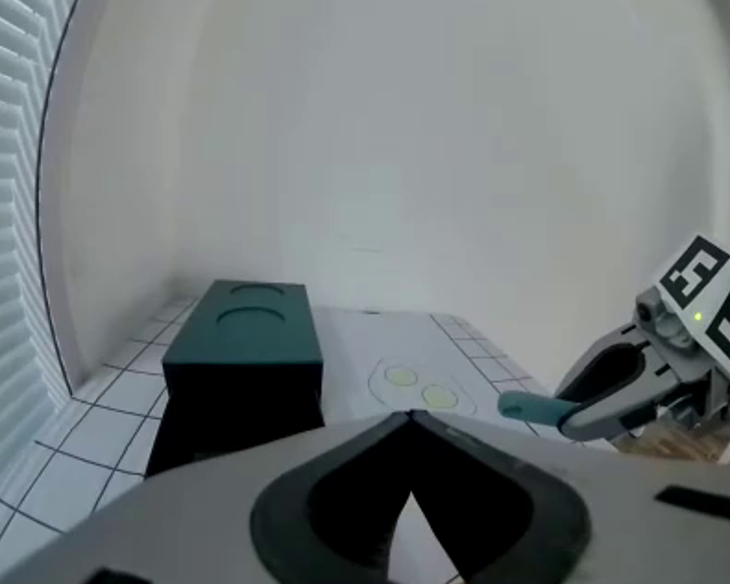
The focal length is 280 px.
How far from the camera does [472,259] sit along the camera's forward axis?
58.0 cm

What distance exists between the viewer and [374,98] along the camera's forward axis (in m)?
0.454

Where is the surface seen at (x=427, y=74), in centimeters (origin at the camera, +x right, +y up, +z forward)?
(11.2, 42.6, 44.8)

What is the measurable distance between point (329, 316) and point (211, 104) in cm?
45.0

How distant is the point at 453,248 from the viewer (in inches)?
22.27

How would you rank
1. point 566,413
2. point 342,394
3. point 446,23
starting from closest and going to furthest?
point 566,413
point 342,394
point 446,23

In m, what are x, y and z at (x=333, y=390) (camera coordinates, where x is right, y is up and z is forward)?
(-0.039, -0.118, 0.326)

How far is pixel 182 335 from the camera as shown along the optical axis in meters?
0.266

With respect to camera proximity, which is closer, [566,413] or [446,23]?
[566,413]

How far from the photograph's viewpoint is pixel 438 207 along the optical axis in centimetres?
53.5

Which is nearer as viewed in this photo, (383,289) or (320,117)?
(320,117)

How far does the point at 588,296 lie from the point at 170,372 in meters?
0.949

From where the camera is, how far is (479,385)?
36.5 cm

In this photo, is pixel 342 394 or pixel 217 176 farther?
pixel 217 176

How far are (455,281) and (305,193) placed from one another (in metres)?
0.361

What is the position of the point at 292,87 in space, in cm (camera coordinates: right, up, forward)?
(-13.9, 36.3, 43.0)

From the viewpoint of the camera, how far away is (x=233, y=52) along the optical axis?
39.2 centimetres

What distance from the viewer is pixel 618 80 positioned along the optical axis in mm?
480

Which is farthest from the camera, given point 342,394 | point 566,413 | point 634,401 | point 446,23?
point 446,23

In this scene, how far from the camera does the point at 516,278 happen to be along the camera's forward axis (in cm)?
61.3

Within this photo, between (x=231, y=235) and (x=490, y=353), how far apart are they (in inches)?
20.41

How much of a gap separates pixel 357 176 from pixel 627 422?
0.516 metres

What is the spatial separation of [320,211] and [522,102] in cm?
50.6
